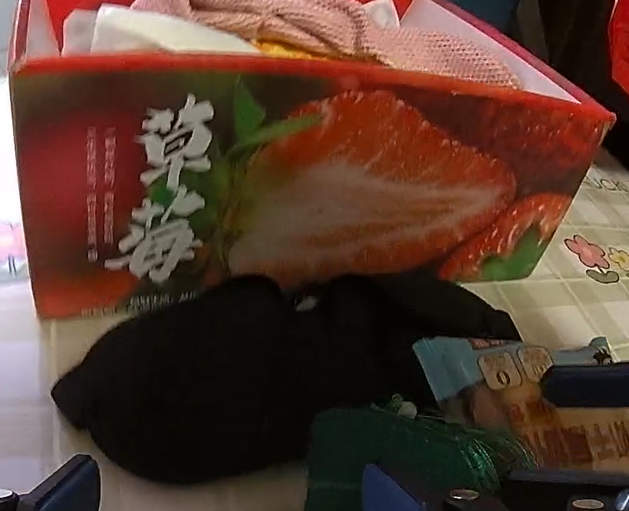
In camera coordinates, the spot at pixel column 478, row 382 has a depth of twenty-four centimetres.
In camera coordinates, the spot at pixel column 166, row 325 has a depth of twenty-four centimetres.
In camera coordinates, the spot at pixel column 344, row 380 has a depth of twenty-four centimetres.
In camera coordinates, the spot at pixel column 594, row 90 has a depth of eighty-nine centimetres.
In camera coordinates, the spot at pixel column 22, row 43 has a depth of nineteen centimetres.
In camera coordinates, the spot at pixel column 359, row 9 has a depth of thirty-four centimetres.
